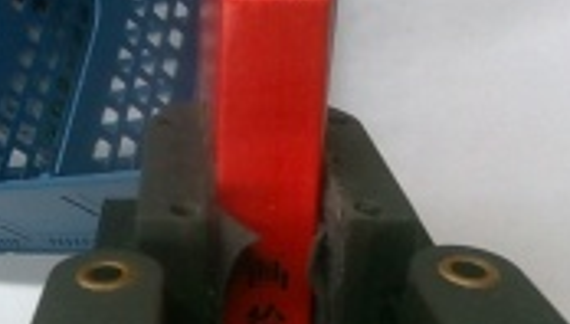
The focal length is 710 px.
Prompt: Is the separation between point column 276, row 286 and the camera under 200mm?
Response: Yep

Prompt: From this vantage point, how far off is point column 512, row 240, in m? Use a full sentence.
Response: In camera coordinates, point column 512, row 240 has a depth of 0.302m.

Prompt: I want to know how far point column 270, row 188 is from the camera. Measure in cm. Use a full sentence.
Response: The range from the camera to point column 270, row 188 is 8.5cm.

